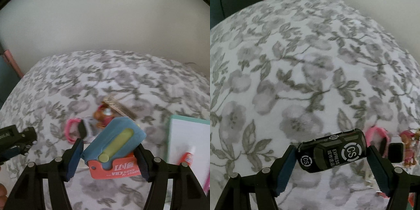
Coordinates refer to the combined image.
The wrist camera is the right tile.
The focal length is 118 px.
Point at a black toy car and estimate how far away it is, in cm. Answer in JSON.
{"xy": [332, 153], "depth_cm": 9.9}
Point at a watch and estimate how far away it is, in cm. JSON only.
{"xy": [396, 153], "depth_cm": 17.4}
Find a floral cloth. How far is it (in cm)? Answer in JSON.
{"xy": [293, 80], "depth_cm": 19.6}
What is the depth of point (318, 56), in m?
0.223
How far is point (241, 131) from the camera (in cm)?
15.2
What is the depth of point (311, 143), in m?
0.105
